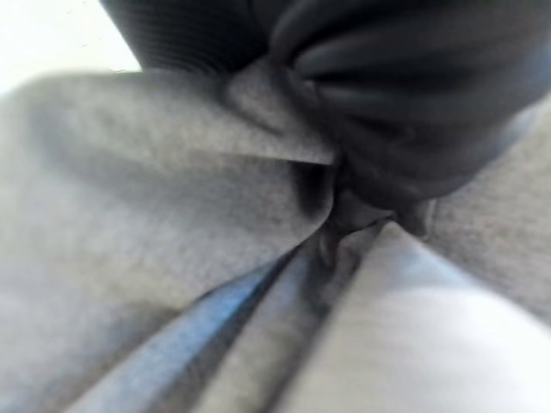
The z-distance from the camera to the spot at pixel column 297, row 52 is 6.0 cm.
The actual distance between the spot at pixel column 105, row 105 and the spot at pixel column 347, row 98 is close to 5.7 cm.
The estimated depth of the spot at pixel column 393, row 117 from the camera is 6.1 cm.
